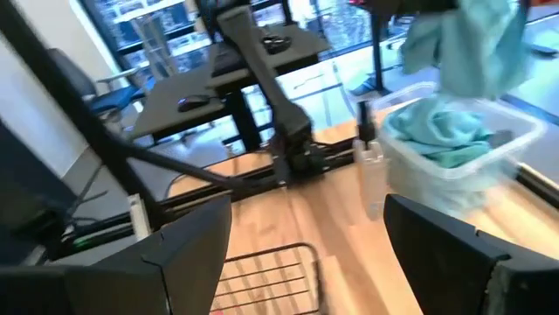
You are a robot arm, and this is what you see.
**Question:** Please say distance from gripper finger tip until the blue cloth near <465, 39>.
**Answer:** The blue cloth near <465, 39> is located 0.347 metres from the end effector's fingertips.

